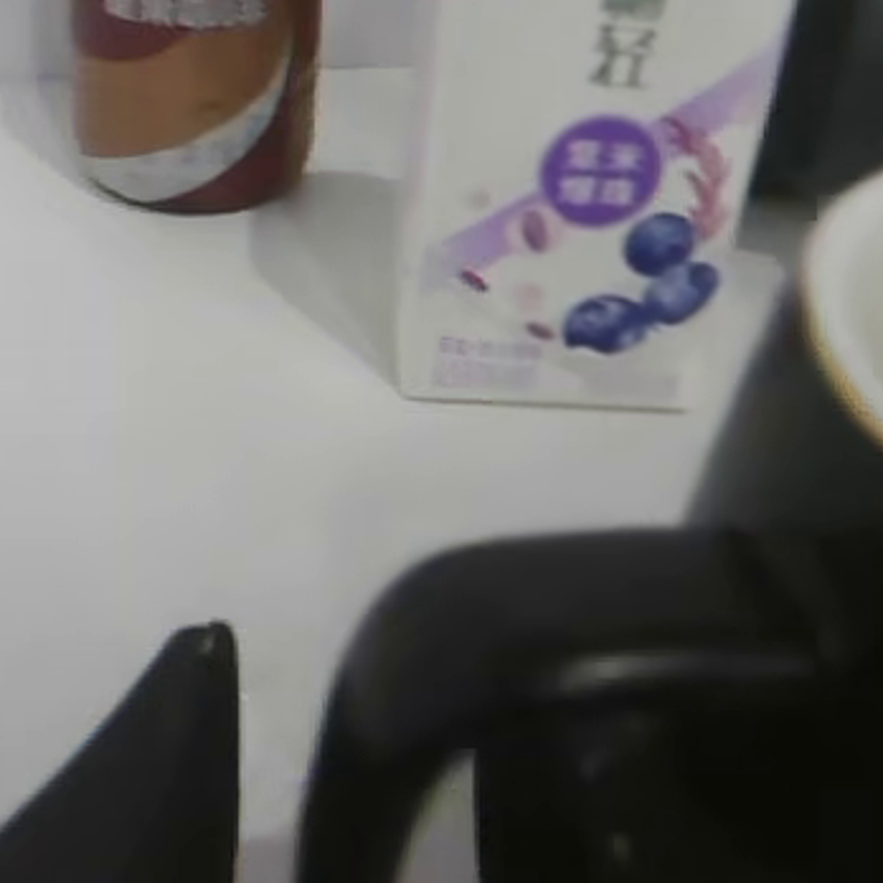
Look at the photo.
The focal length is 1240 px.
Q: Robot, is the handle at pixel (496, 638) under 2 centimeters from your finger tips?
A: No
